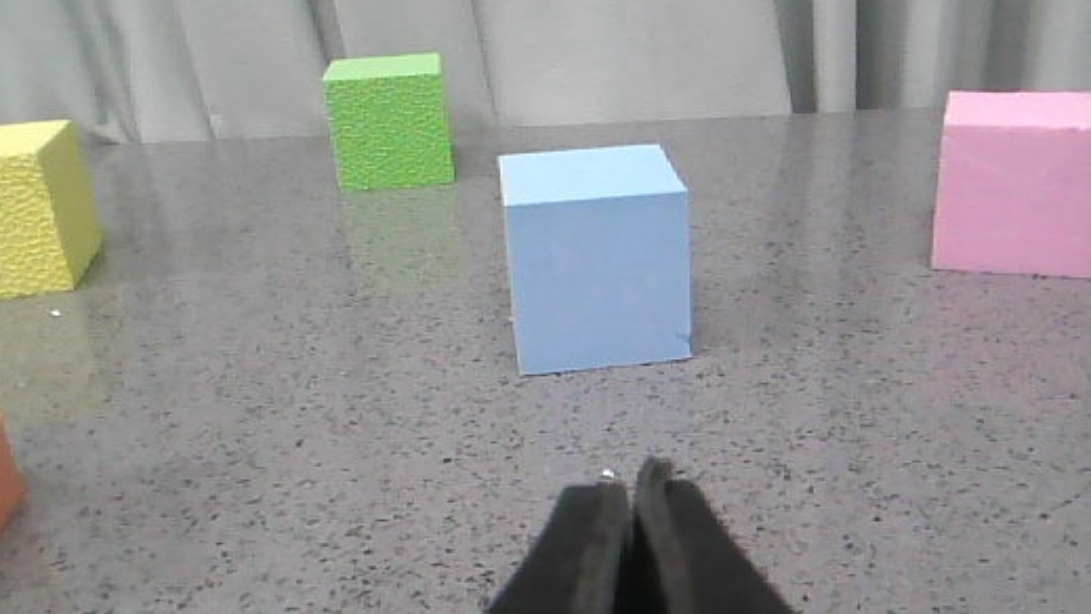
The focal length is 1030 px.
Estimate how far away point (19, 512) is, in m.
0.287
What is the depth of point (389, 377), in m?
0.352
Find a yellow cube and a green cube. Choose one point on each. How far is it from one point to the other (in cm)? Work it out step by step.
Yellow cube: pixel (22, 209), depth ≈ 42.2 cm
Green cube: pixel (387, 120), depth ≈ 54.2 cm
Gap across the image ≈ 13.3 cm
Depth gap = 54.2 - 42.2 = 12.0 cm
Straight-line distance = sqrt(gap across the image^2 + depth gap^2) = sqrt(13.3^2 + 12.0^2) = 17.9 cm
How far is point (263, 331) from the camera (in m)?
0.392
